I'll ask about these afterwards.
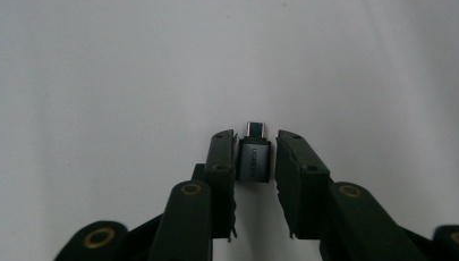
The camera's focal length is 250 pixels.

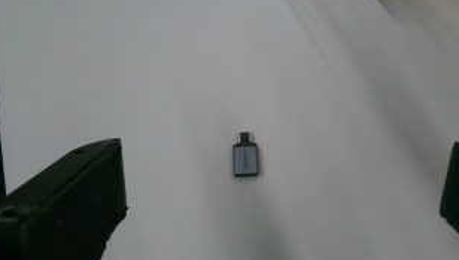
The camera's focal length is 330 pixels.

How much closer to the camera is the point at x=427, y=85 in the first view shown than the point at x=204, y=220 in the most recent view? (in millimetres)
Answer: 66 millimetres
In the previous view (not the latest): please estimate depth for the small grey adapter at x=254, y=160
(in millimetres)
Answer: 87 millimetres
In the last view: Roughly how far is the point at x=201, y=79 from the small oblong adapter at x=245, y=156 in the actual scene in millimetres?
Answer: 64 millimetres
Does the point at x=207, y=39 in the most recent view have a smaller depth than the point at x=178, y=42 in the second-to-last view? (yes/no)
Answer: no
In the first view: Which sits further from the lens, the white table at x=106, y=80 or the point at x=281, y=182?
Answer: the white table at x=106, y=80
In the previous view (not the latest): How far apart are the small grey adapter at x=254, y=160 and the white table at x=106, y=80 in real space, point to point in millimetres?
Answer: 87 millimetres
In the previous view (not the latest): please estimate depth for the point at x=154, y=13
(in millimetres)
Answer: 129 millimetres
